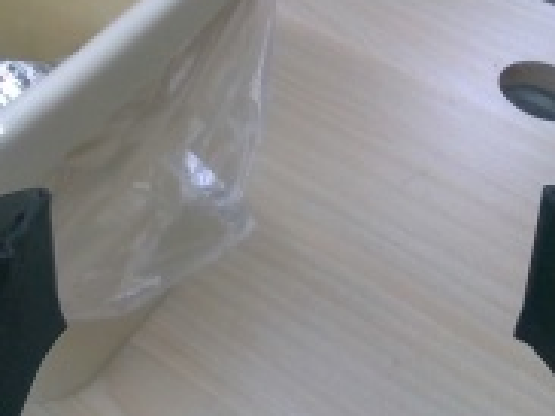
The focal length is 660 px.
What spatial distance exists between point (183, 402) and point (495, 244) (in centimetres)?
15.8

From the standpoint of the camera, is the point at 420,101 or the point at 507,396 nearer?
the point at 507,396

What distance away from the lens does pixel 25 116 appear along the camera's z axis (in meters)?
0.135

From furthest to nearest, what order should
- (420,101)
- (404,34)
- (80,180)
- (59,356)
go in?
(404,34)
(420,101)
(59,356)
(80,180)

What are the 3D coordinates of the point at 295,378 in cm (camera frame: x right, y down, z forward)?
(0.6, 6.6, 26.1)

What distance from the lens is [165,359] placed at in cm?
26.0

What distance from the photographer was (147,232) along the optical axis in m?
0.185

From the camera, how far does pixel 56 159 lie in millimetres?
147

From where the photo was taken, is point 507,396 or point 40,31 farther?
point 40,31

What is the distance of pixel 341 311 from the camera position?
11.07 inches

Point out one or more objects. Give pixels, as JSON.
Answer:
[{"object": "clear plastic bag", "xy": [186, 195]}]

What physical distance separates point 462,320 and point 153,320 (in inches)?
5.07

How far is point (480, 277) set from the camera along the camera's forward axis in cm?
29.8

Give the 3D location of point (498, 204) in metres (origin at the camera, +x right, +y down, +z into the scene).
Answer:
(0.105, -0.002, 0.324)

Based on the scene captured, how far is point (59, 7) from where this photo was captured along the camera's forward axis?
0.968 ft

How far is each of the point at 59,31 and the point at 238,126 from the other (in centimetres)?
14.8

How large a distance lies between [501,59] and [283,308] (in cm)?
21.3

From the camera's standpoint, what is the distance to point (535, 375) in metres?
0.273
